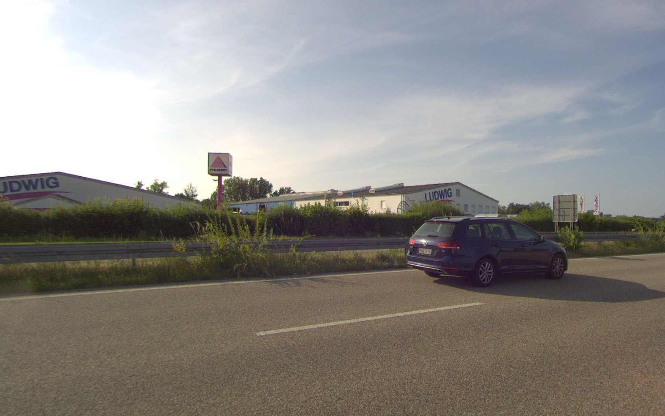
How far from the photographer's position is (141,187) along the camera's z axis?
4717 centimetres

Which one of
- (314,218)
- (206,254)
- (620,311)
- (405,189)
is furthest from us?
(405,189)

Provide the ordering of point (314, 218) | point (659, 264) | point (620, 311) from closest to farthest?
1. point (620, 311)
2. point (659, 264)
3. point (314, 218)

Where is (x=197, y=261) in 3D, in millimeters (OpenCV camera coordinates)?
(-3245, 1245, 9495)

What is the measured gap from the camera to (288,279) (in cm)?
851

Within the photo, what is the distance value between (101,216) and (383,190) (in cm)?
4304

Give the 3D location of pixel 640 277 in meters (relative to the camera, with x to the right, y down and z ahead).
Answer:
(7.79, 1.68, 9.60)

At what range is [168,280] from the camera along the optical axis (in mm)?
8240

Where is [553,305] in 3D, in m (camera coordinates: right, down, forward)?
(3.72, 1.57, 6.43)

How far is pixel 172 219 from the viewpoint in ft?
91.7

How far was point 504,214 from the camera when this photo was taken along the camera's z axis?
45.6m

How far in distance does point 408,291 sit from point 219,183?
3518 centimetres

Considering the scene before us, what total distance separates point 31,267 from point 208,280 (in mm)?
3463

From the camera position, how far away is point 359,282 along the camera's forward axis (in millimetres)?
8212

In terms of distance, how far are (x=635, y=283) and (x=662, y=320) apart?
3.45 metres

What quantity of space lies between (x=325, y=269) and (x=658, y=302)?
22.5 feet

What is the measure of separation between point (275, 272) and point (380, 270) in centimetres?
298

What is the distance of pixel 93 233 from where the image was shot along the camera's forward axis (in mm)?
26791

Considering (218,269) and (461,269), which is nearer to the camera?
(461,269)

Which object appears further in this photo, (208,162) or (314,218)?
(208,162)

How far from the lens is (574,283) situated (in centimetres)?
845

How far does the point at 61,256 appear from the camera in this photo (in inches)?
320

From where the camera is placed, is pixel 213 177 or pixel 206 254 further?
pixel 213 177
